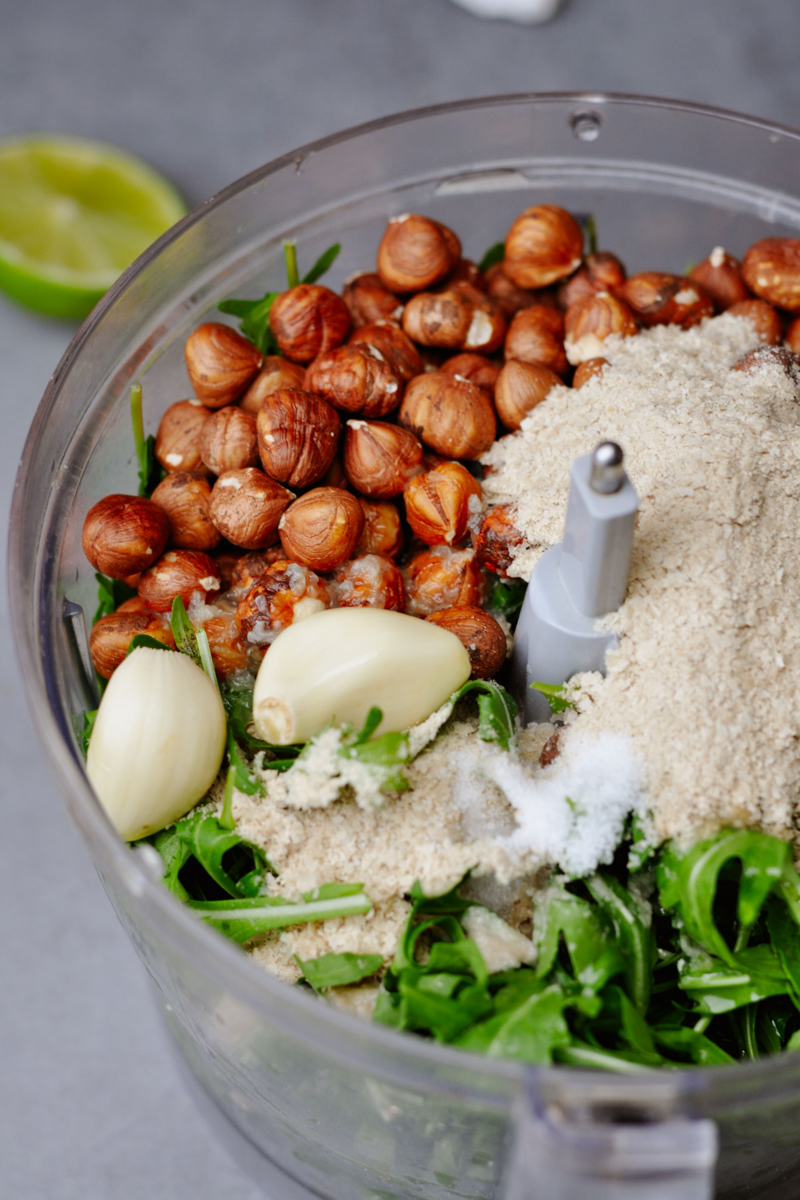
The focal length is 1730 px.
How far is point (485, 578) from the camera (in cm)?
27.0
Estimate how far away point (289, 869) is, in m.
0.234
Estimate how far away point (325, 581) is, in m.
0.265
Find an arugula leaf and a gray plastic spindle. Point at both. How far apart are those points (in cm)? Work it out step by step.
Arugula leaf: at (275, 913), depth ~ 23.0 cm
Gray plastic spindle: at (577, 581), depth ~ 23.5 cm
Offset across the image ~ 6.0 cm
Depth offset = 23.5 - 23.0 = 0.5 cm
Distance = sqrt(offset across the image**2 + depth offset**2) = sqrt(6.0**2 + 0.5**2) = 6.0 cm
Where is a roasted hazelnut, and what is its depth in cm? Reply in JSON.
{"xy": [455, 319], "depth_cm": 28.6}
